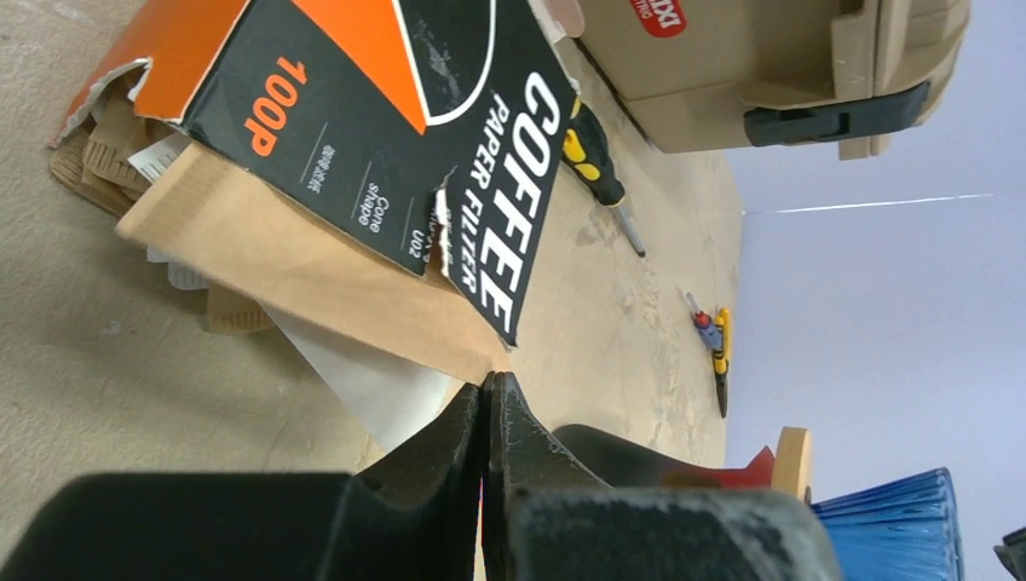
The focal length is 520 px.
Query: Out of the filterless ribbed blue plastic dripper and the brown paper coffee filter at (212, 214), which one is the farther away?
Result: the filterless ribbed blue plastic dripper
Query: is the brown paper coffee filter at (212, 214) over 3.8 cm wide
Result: no
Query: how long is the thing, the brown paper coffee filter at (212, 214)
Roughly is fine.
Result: 11 cm
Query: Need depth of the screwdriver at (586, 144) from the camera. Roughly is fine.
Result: 32 cm
